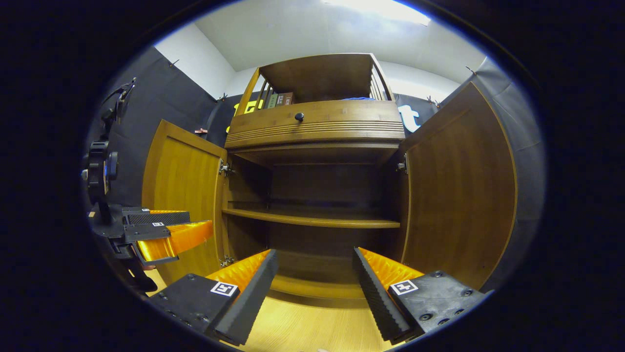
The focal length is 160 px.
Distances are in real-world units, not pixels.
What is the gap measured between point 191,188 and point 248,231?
1.249ft

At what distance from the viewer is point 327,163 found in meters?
0.731

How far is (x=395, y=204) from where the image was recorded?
1.304 ft

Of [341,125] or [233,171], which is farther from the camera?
[233,171]

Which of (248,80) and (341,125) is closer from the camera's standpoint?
(341,125)

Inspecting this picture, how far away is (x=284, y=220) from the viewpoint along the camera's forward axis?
15.32 inches

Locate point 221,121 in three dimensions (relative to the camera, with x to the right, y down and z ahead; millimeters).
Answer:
(-717, -513, 988)

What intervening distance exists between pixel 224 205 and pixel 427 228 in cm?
57.6

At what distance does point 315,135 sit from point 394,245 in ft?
1.322

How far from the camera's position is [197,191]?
342 millimetres

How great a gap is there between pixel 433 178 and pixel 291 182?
67.1 centimetres

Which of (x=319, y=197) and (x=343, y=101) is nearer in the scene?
(x=343, y=101)

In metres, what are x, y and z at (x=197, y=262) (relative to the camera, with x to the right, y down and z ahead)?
(-0.334, 0.268, 0.294)

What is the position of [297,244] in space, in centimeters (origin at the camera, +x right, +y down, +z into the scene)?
(-8.5, 37.6, 74.1)

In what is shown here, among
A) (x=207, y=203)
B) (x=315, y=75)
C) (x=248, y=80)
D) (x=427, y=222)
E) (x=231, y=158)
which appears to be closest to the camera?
(x=427, y=222)

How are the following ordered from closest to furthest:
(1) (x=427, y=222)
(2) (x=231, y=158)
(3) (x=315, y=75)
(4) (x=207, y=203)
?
(1) (x=427, y=222) < (4) (x=207, y=203) < (2) (x=231, y=158) < (3) (x=315, y=75)

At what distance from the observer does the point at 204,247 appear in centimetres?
35.0

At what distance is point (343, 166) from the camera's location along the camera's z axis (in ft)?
2.499

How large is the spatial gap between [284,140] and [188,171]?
28.1 centimetres

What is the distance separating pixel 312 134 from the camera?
0.404m

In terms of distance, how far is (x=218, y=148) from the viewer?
0.429 meters

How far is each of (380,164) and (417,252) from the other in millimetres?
452

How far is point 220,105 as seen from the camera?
3.342ft
